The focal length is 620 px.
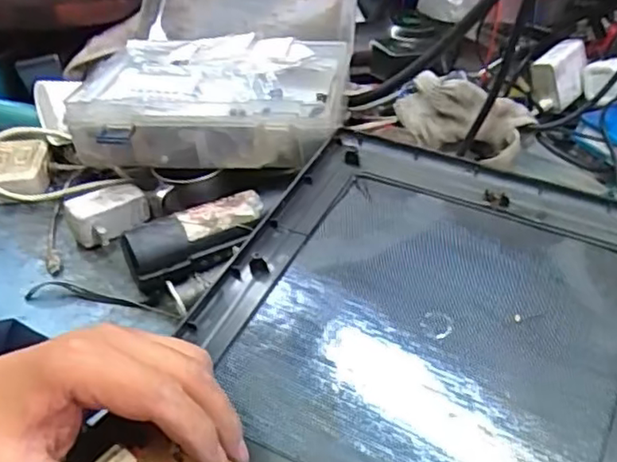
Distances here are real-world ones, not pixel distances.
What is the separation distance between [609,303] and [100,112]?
42.6 centimetres

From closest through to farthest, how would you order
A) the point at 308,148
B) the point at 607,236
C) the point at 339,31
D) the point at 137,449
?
the point at 137,449 < the point at 607,236 < the point at 308,148 < the point at 339,31

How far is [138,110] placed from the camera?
21.49 inches

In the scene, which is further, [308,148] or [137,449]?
[308,148]

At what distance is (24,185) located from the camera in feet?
2.044

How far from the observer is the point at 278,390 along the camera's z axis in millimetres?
380

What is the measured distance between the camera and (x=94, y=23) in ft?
2.267

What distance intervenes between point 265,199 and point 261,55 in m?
0.141

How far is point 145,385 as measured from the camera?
0.294 m

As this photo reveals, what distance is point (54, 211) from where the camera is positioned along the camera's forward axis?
0.621m

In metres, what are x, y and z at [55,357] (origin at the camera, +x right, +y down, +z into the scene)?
(-0.117, 0.059, 0.297)

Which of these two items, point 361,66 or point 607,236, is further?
point 361,66

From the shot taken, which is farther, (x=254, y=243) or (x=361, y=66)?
(x=361, y=66)

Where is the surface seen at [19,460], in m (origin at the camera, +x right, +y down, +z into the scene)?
(-0.127, 0.102, 0.282)

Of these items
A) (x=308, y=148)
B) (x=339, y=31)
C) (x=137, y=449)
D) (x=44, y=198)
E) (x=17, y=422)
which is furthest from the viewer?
(x=339, y=31)

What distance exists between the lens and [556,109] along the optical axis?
0.663 m

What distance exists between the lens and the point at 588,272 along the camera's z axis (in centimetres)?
40.9

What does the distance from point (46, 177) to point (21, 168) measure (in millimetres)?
28

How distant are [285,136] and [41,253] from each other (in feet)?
0.804

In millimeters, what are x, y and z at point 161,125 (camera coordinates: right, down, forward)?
(-122, -87, 541)

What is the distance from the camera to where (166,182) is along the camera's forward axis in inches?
22.03

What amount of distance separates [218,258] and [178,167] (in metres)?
0.100

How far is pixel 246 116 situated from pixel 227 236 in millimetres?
101
